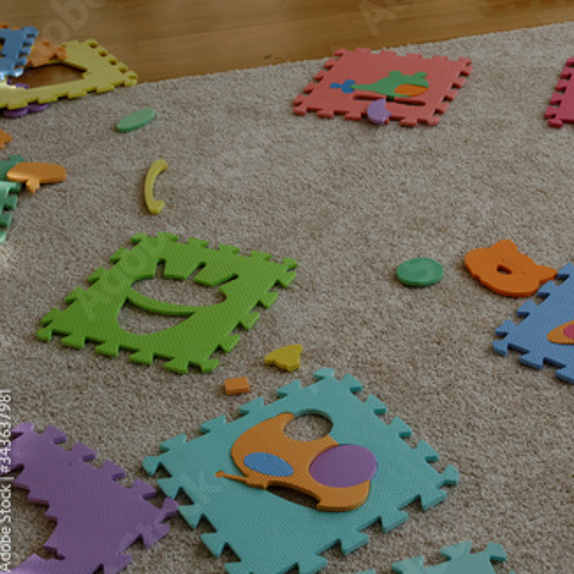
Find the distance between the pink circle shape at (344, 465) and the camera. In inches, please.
The distance between the lens and the pink circle shape at (344, 465) is 71.9in.
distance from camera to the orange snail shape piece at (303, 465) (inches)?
The camera sees the orange snail shape piece at (303, 465) at a depth of 72.1in.
